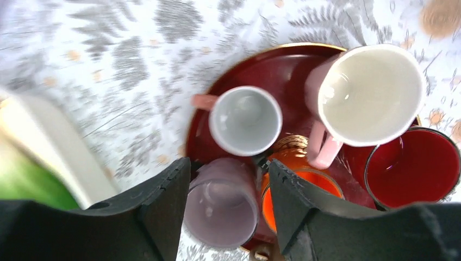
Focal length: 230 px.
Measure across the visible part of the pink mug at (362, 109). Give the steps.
Actual size ≈ 8.1 cm
Opposite edges: (339, 54), (377, 145)
Size in the image = √((377 - 339)² + (145 - 54)²) = 99 px
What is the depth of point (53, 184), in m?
0.33
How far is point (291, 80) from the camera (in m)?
0.30
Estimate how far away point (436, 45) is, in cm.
27.8
